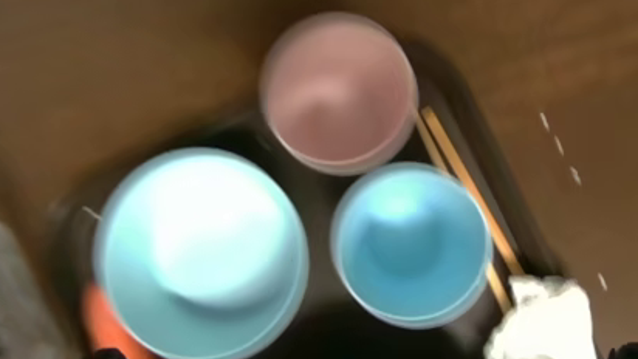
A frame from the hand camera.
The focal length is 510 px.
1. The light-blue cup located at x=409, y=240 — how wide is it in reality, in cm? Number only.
7.5
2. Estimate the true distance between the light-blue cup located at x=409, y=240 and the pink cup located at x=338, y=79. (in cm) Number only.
9.9
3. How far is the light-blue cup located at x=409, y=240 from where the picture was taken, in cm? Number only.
29.1
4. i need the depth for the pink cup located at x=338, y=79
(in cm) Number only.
26.5
